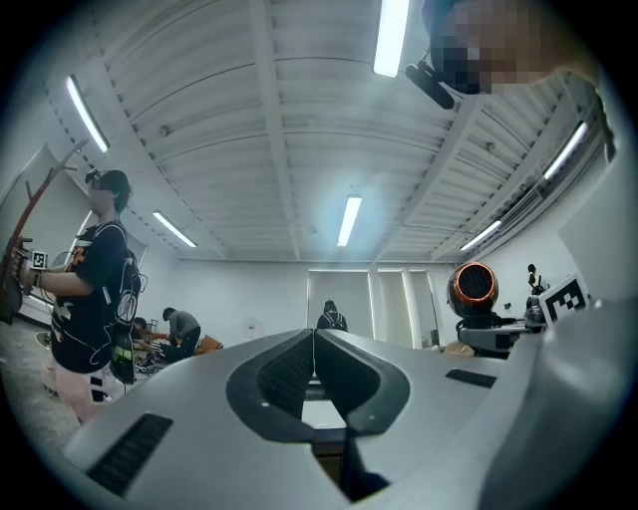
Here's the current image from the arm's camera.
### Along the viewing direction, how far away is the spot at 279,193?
2.0 m.

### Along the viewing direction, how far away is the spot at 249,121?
1.1 m.

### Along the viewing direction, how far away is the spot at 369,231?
2.9 m.

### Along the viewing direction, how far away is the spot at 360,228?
2.8 m.

